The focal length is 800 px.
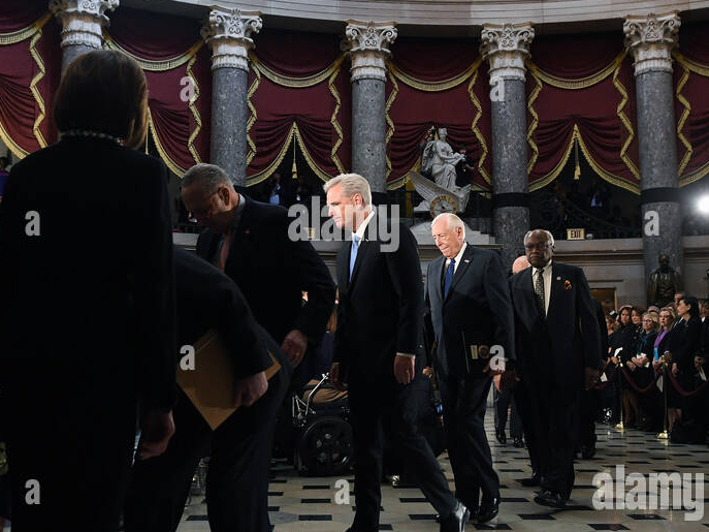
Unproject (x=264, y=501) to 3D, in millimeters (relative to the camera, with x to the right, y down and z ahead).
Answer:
(-325, 852, 2866)

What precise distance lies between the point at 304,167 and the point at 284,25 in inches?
125

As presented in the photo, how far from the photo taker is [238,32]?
15236 mm

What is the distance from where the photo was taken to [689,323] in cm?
918

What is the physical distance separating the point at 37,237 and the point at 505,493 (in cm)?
484

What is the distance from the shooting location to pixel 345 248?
4.15m

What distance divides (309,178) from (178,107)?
3.63 m

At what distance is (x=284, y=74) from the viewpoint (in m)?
16.0

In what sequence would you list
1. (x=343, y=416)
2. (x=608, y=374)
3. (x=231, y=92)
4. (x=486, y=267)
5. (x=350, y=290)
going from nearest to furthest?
1. (x=350, y=290)
2. (x=486, y=267)
3. (x=343, y=416)
4. (x=608, y=374)
5. (x=231, y=92)

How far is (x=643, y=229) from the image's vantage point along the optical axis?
15.2 meters

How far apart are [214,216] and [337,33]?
46.4ft

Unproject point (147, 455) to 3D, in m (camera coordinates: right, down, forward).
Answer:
(-0.49, 0.45, 1.86)

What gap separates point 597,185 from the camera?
1791cm

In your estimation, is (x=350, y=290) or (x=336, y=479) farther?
(x=336, y=479)

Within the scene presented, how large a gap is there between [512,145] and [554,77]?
180 cm

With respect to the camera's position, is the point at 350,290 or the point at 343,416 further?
the point at 343,416

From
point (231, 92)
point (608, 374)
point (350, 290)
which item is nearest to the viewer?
point (350, 290)

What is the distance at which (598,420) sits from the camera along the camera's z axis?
1300cm

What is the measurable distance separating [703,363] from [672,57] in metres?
9.05

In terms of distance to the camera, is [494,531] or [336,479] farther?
[336,479]

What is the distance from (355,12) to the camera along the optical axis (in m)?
16.0

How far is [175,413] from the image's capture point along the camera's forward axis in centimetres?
257

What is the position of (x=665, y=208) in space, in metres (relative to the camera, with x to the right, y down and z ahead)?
(5.82, -1.08, 15.00)
